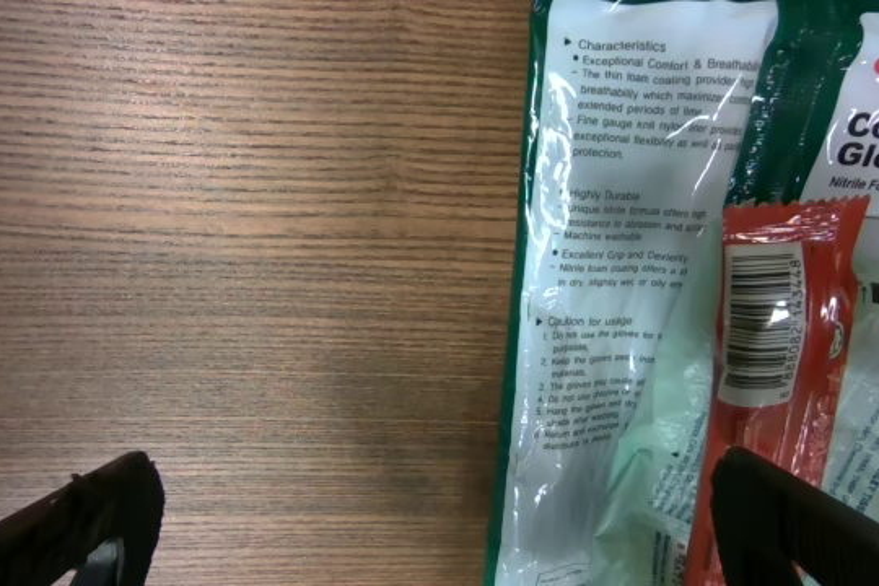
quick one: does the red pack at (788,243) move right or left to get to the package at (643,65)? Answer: left
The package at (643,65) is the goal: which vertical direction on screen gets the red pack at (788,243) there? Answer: up
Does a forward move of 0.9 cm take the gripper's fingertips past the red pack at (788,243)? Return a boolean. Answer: False
